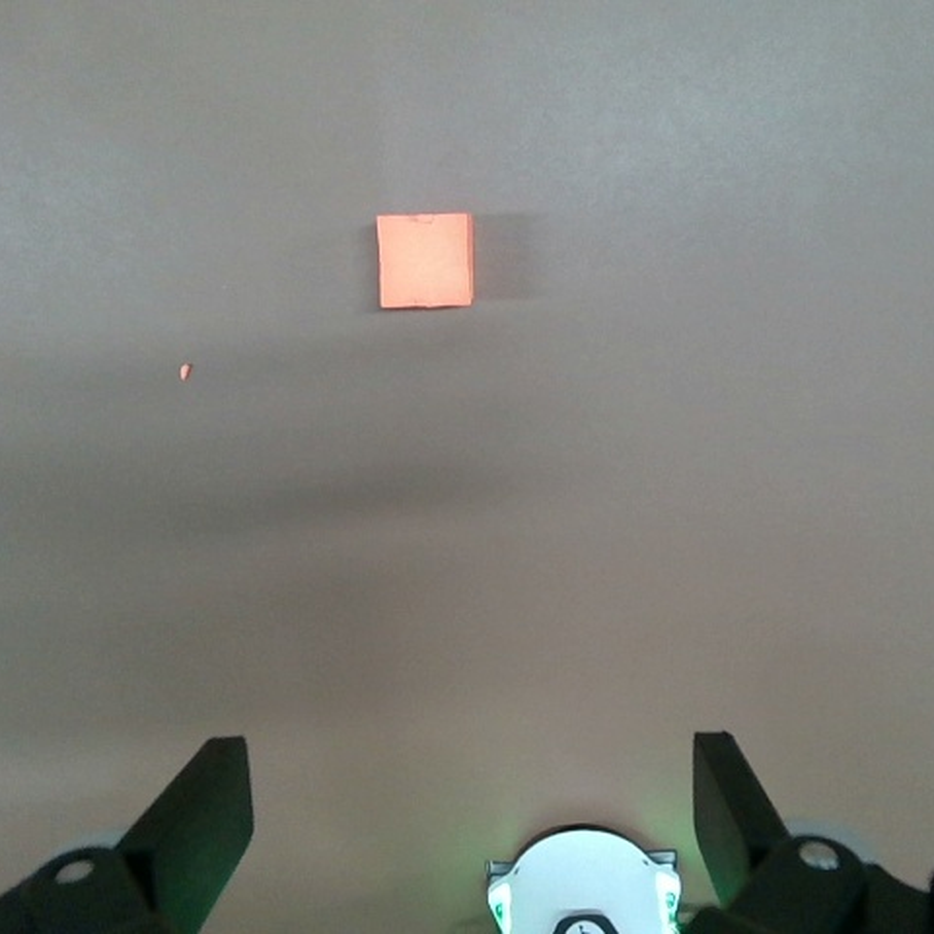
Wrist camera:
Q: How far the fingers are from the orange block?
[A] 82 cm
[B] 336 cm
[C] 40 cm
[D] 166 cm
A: [C] 40 cm
